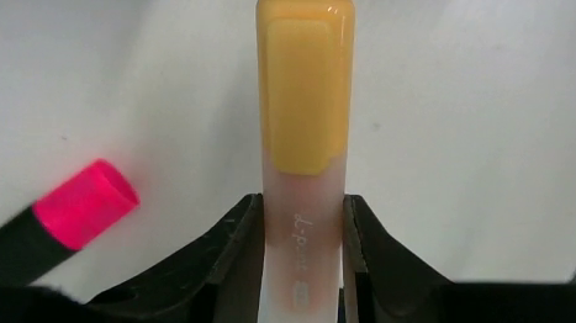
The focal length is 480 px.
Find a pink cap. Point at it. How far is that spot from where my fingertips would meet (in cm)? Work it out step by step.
Where the fingertips would meet: at (302, 207), depth ≈ 14.9 cm
Pink cap: at (98, 196), depth ≈ 19.2 cm
Ahead = object depth - fingertip depth = 19.2 - 14.9 = 4.3 cm
Right of the fingertips ≈ -8.4 cm
Down from the fingertips ≈ 0.1 cm
Straight-line distance = √(ahead² + right² + down²) = √(4.3² + (-8.4)² + 0.1²) = 9.4 cm
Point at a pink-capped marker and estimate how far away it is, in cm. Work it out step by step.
Location: (53, 228)
Edges: (17, 215), (52, 267)
Span in pixels = √((52 - 17)² + (267 - 215)²) = 63 px
True span ≈ 2.5 cm
Depth = focal length · true span / span in pixels = 480 · 2.5 / 63 = 19.0 cm
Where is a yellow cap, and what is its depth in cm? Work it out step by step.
Location: (306, 24)
Edges: (259, 80), (349, 80)
Span in pixels = 349 - 259 = 90 px
True span ≈ 2.2 cm
Depth = focal length · true span / span in pixels = 480 · 2.2 / 90 = 11.7 cm
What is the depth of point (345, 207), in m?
0.13
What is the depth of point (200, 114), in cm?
20.5
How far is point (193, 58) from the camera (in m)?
0.20
